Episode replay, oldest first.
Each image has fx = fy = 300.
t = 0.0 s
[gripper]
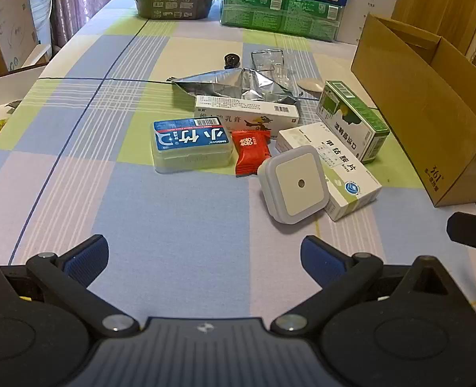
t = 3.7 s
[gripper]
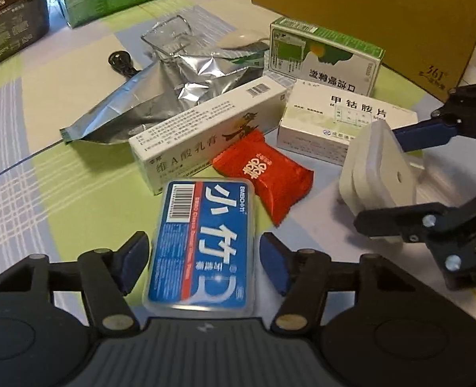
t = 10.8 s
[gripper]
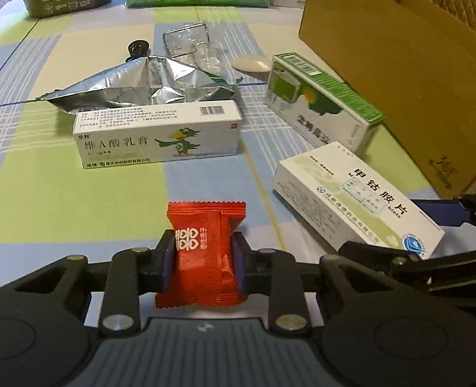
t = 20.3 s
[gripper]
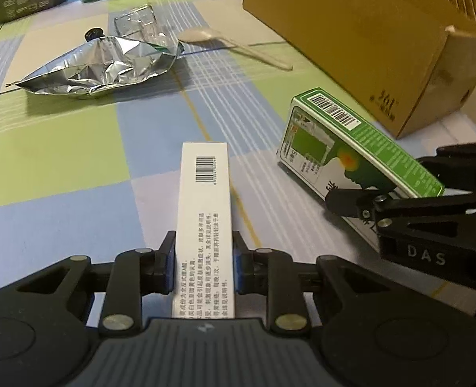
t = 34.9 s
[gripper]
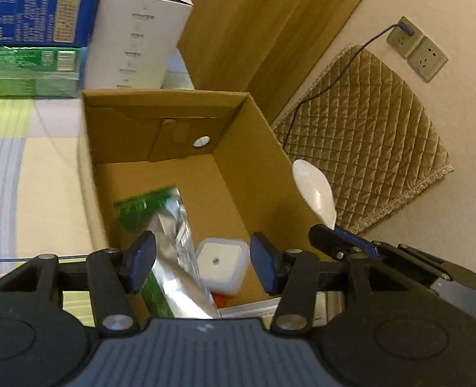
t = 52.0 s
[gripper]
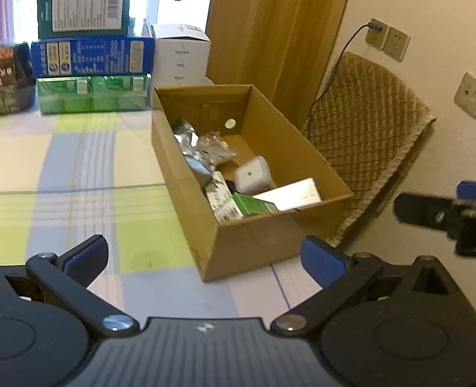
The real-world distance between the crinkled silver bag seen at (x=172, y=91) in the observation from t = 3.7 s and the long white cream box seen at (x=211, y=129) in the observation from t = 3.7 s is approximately 6.1 centimetres.
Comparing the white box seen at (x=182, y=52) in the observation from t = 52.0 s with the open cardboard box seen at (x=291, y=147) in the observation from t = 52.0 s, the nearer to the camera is the open cardboard box.
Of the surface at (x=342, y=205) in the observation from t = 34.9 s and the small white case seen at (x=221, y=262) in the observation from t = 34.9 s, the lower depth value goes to the small white case seen at (x=221, y=262) in the observation from t = 34.9 s.
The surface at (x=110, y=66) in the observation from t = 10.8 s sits 29.9 centimetres from the camera.
